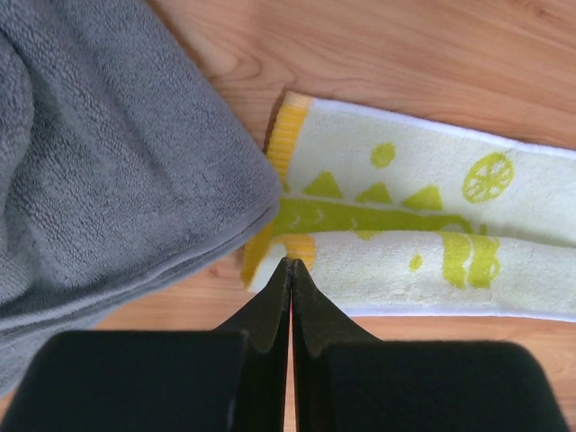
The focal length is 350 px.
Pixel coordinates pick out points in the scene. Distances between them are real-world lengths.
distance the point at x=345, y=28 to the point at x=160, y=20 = 8.3 cm
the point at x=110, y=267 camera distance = 17.6 cm
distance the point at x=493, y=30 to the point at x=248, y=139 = 13.7 cm
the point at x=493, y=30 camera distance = 17.7 cm
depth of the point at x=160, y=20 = 14.4 cm
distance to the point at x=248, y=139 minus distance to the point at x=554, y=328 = -14.8 cm
